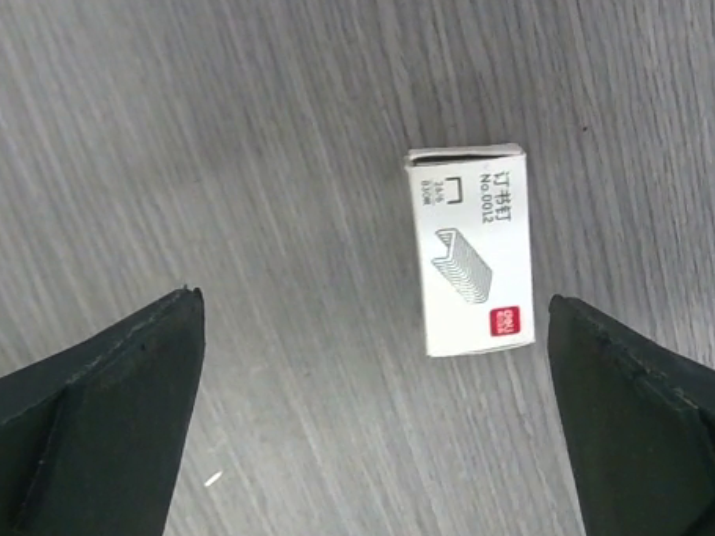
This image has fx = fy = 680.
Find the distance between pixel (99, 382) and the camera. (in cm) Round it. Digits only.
10
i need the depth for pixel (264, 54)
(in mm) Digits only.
176
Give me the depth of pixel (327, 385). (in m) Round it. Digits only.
0.21
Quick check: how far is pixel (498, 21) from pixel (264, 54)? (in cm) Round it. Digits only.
6
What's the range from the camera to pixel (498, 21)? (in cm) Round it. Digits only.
17
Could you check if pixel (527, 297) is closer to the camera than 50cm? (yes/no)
yes
